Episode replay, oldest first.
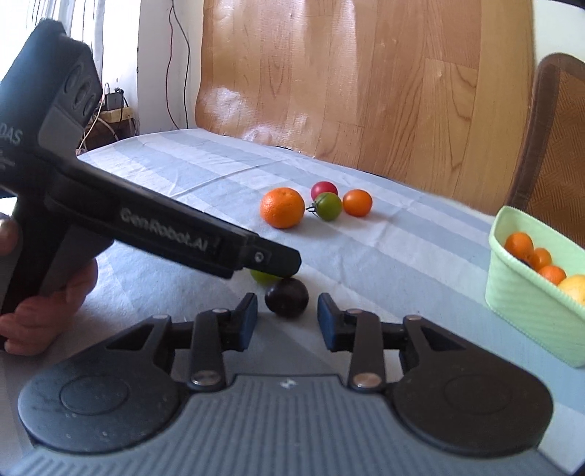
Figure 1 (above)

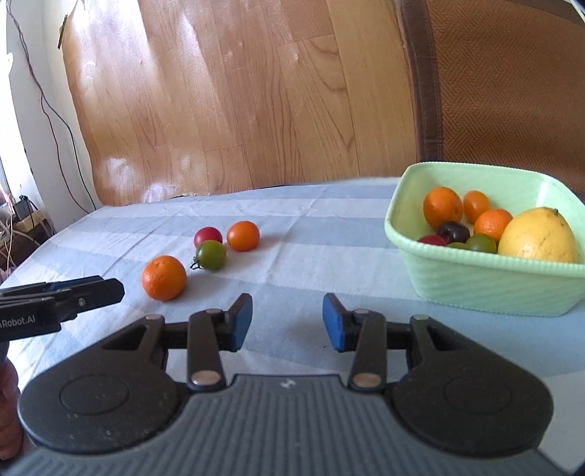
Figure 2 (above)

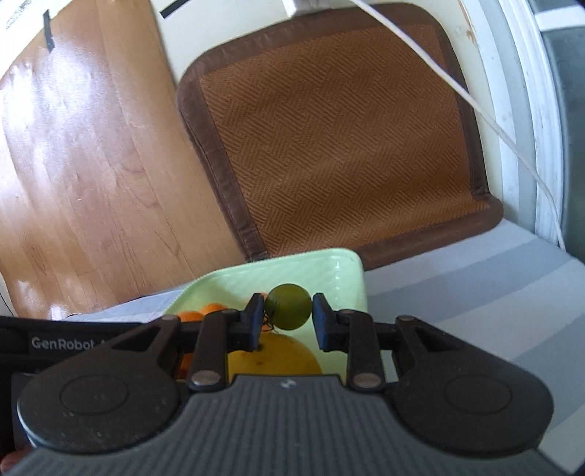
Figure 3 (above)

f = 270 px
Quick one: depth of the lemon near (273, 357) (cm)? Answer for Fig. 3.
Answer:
Looks like 13 cm.
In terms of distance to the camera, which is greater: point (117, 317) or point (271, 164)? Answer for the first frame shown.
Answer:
I'd go with point (271, 164).
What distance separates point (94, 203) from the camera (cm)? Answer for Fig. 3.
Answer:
Roughly 37 cm from the viewpoint.
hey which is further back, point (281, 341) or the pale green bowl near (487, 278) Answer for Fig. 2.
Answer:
Point (281, 341) is more distant.
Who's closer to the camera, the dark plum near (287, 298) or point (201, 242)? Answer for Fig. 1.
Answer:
Point (201, 242) is closest.
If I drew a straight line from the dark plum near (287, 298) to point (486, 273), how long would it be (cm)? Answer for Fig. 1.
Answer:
About 20 cm apart.
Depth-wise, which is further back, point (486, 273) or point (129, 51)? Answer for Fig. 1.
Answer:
That would be point (129, 51).
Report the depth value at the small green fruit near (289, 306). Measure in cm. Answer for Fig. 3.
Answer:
The small green fruit near (289, 306) sits about 13 cm away.
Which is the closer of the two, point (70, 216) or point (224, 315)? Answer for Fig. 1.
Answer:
Closer: point (70, 216)
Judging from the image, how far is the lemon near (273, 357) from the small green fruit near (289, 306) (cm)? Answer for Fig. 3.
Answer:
Best guess: 3 cm.
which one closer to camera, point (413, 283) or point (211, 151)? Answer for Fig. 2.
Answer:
Point (413, 283) is in front.
